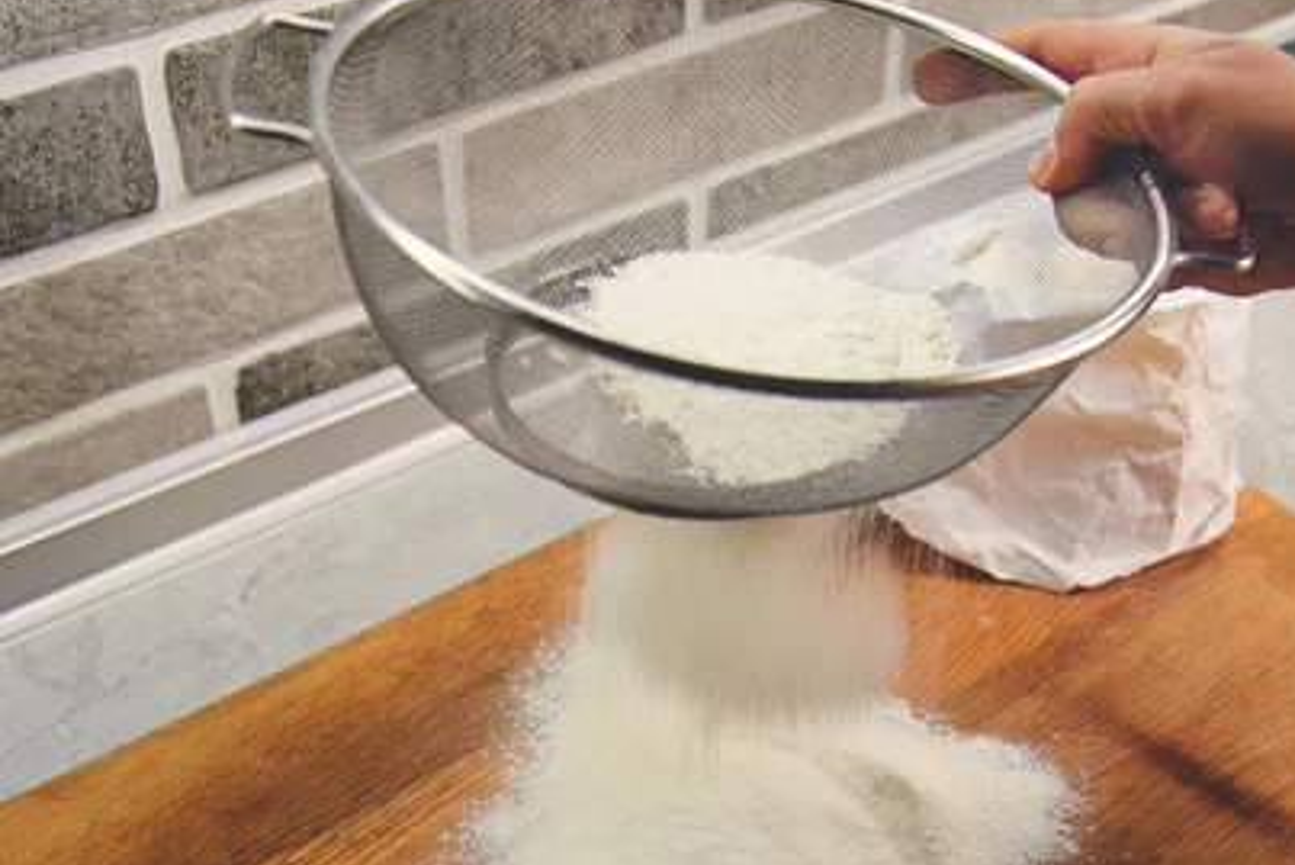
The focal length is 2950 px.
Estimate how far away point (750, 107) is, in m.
0.93
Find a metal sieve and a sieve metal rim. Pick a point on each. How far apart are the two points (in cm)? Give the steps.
Metal sieve: at (705, 162), depth ≈ 93.1 cm
Sieve metal rim: at (676, 364), depth ≈ 70.8 cm
Offset across the image ≈ 9.4 cm
Depth offset = 93.1 - 70.8 = 22.3 cm
Total distance = √(offset across the image² + depth offset²) = √(9.4² + 22.3²) = 24.2 cm
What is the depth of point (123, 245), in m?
0.92
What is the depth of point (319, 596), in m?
0.97
